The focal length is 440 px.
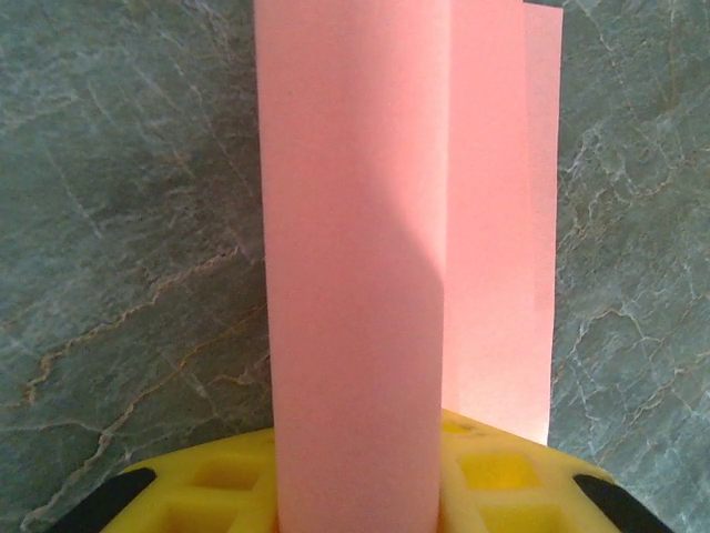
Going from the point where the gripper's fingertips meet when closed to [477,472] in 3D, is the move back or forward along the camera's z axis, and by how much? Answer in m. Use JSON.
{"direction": "back", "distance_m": 0.024}

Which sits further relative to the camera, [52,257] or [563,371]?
[563,371]

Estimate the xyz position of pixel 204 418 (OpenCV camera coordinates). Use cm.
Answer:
(-2.7, 2.8, 8.1)

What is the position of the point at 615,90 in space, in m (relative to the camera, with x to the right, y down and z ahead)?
(0.066, -0.044, 0.108)

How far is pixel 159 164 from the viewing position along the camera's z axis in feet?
0.241

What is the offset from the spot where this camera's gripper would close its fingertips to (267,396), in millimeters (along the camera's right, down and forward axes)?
(-17, -9, -8)

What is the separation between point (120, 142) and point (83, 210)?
0.041ft

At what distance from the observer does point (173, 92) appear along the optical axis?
0.239 ft

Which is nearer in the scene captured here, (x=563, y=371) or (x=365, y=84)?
(x=365, y=84)

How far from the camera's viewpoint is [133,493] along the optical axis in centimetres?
6.0

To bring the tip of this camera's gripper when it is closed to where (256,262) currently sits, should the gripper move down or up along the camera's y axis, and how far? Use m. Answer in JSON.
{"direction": "up", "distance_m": 0.036}

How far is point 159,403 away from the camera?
0.257 ft

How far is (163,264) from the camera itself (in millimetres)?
76

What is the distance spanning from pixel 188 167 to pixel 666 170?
123 mm

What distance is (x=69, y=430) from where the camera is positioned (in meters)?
0.073

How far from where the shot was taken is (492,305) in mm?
99

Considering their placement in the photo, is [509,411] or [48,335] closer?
[48,335]

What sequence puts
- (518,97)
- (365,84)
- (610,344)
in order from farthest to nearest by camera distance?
(610,344)
(518,97)
(365,84)

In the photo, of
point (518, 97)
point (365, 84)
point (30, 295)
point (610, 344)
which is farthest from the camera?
point (610, 344)

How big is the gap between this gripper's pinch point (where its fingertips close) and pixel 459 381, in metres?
0.026

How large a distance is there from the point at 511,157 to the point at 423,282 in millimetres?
60

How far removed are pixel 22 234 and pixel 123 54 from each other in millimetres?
33

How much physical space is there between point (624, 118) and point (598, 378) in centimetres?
6.9

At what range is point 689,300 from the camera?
129 millimetres

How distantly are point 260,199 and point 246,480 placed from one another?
4.7cm

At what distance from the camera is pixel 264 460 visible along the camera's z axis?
68 millimetres

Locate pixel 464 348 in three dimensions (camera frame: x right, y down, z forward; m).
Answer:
(0.026, 0.018, 0.097)
